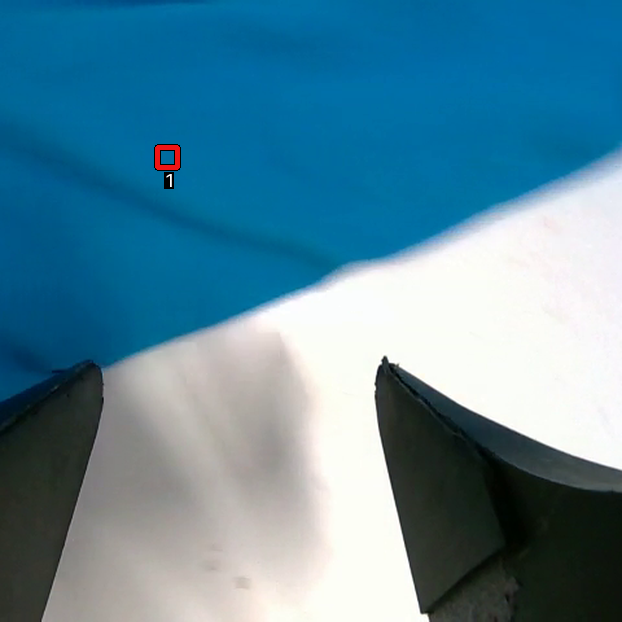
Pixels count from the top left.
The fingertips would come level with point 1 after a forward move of 7.7 cm.
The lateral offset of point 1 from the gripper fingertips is 2.7 cm left.
